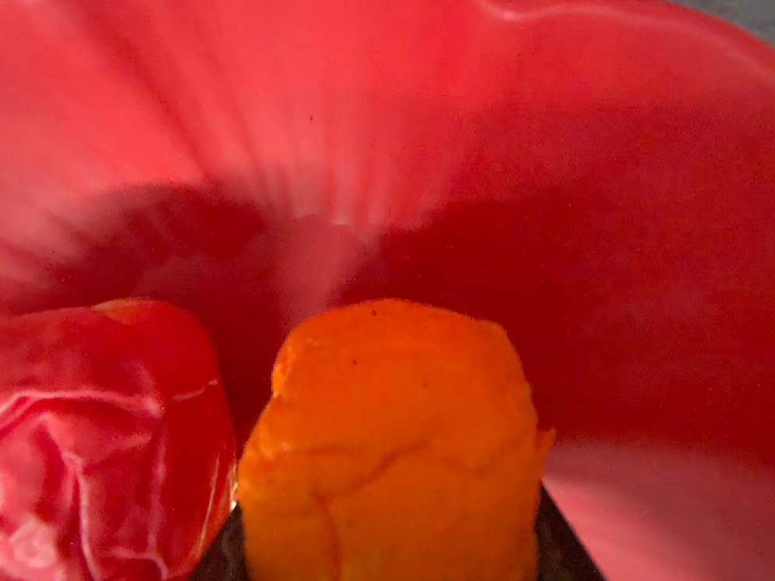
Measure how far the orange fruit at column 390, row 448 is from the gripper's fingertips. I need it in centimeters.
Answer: 3.2cm
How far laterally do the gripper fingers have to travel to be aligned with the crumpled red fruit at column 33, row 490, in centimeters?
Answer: left 5.6cm
